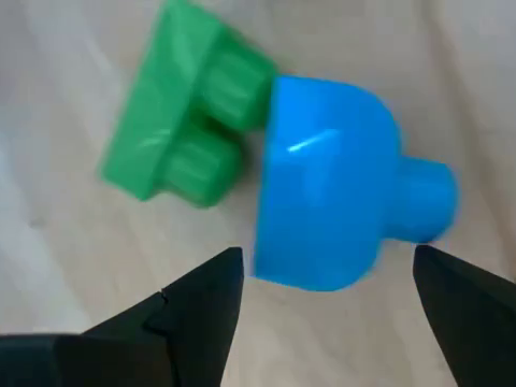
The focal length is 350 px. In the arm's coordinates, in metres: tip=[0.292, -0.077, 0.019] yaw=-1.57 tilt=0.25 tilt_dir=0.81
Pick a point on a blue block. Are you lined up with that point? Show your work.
Blue block: at (328, 200)
Where the gripper would land: (325, 257)
Offset right in the picture ~ 0.001 m
Offset up in the picture ~ 0.019 m
Picture right, in the arm's axes = (cos(yaw), sin(yaw)) = (cos(-1.57), sin(-1.57)) = (0.001, -1.000)
Picture up, in the arm's axes = (-sin(yaw), cos(yaw)) = (1.000, 0.001)
Move = offset right * picture right + offset up * picture up = 0.001 * (0.001, -1.000) + 0.019 * (1.000, 0.001) = (0.019, -0.001) m
Target = tip + move = (0.292, -0.077) + (0.019, -0.001) = (0.311, -0.078) m
Distance to move = sqrt(0.019**2 + (-0.001)**2) = 0.019 m
Lined up (within 0.02 m)? 0.019 < 0.02, so yes
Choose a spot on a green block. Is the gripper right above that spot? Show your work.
Green block: at (183, 139)
Where the gripper would land: (325, 257)
Offset right in the picture ~ -0.048 m
Offset up in the picture ~ 0.037 m
Picture right, in the arm's axes = (cos(yaw), sin(yaw)) = (cos(-1.57), sin(-1.57)) = (0.001, -1.000)
Picture up, in the arm's axes = (-sin(yaw), cos(yaw)) = (1.000, 0.001)
Move = offset right * picture right + offset up * picture up = -0.048 * (0.001, -1.000) + 0.037 * (1.000, 0.001) = (0.037, 0.048) m
Target = tip + move = (0.292, -0.077) + (0.037, 0.048) = (0.329, -0.029) m
Distance to move = sqrt(0.037**2 + 0.048**2) = 0.061 m
Lined up (within 0.02 m)? 0.061 >= 0.02, so no
